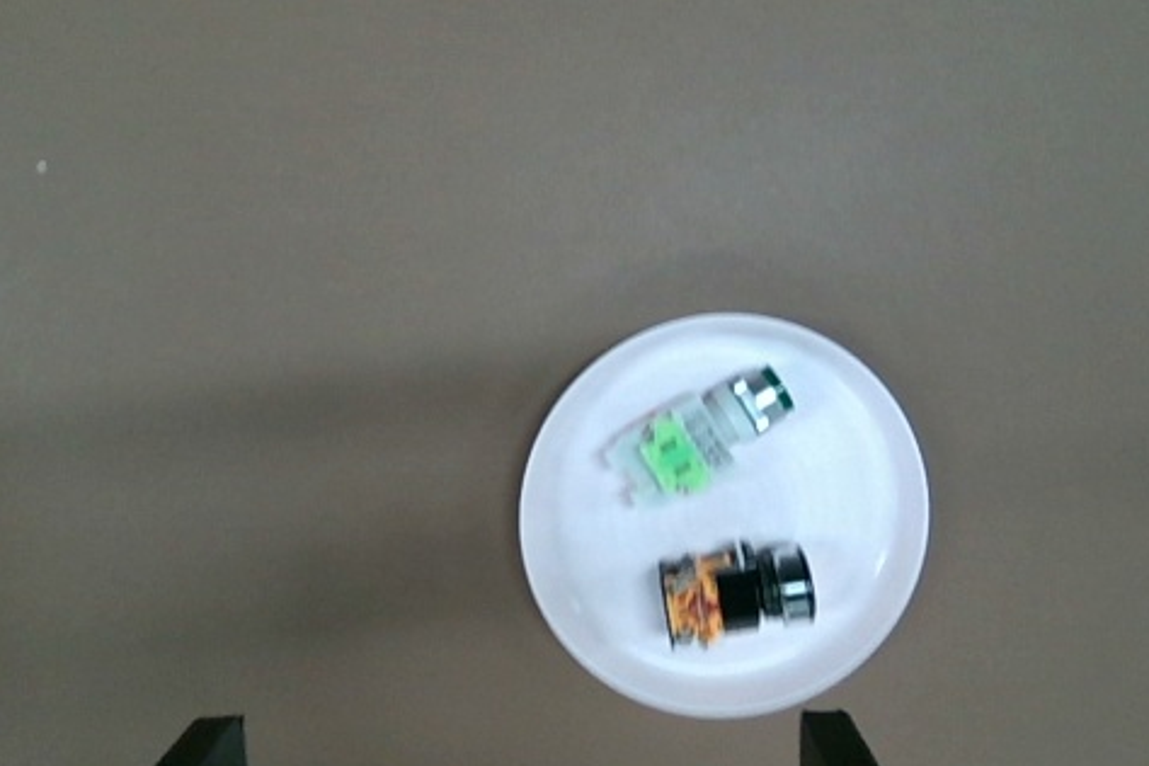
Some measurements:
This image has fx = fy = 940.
The plate is how far from the camera? In centimetres, please. Answer in JSON. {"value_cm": 43.7}
Width of the plate please. In centimetres, please. Answer in JSON. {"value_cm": 18.6}
